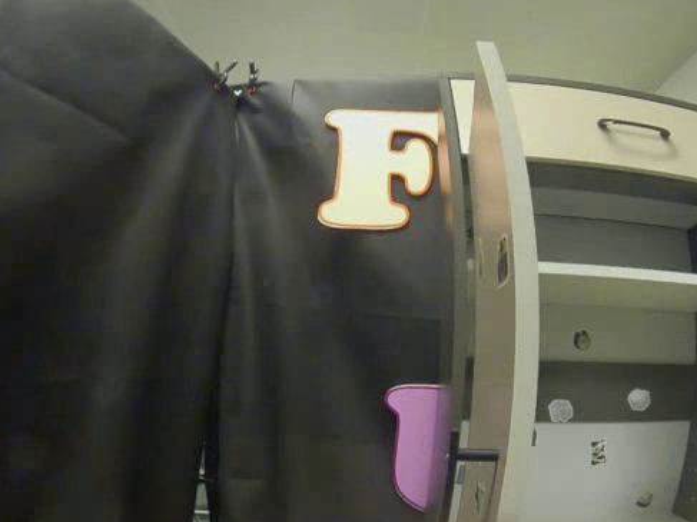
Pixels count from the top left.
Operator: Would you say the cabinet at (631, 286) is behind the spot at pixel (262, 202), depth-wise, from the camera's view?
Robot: no
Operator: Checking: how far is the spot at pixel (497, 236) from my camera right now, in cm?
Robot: 33.0
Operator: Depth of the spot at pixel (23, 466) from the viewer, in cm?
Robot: 33.1
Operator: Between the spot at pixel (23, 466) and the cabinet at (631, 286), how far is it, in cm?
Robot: 77.4
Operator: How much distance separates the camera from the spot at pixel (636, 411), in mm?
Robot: 653
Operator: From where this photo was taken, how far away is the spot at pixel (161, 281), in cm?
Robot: 63.0
